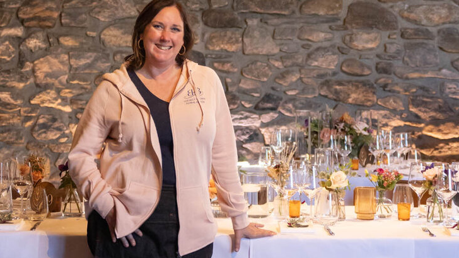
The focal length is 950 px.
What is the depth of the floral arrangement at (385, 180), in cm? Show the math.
Edge pixels: (373, 186), (397, 170)
True size ≈ 11.6 cm
Size in the image = √((397 − 373)² + (186 − 170)²) = 29 px
Depth = focal length × true size / size in the image = 950 × 11.6 / 29 = 380.0 cm
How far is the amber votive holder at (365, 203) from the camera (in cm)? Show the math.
Edge pixels: (365, 187), (365, 219)
True size ≈ 12.7 cm
Size in the image = 219 − 187 = 32 px
Depth = focal length × true size / size in the image = 950 × 12.7 / 32 = 377.0 cm
